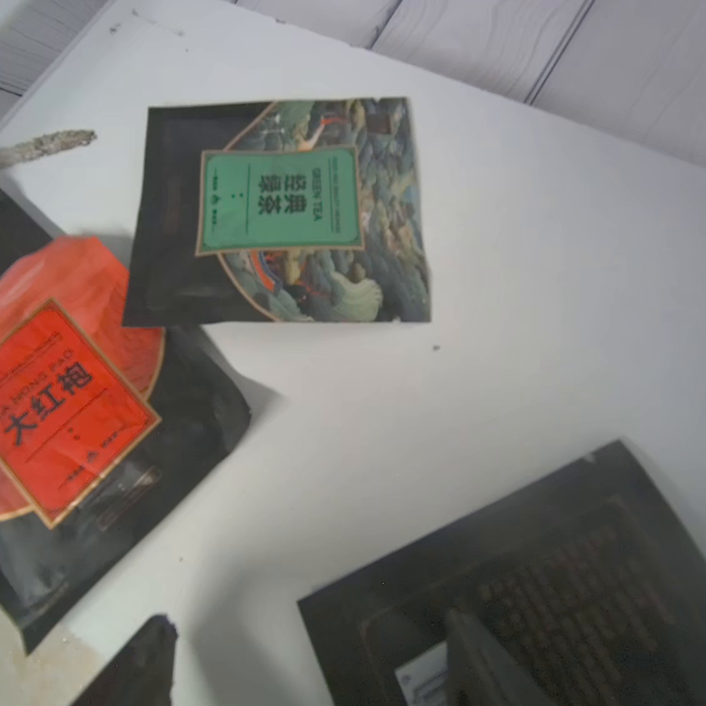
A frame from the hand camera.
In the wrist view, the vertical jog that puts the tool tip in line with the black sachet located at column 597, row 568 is 0.8 centimeters up.
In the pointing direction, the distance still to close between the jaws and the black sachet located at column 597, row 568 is 0.8 centimeters.
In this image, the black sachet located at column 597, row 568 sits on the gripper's right.
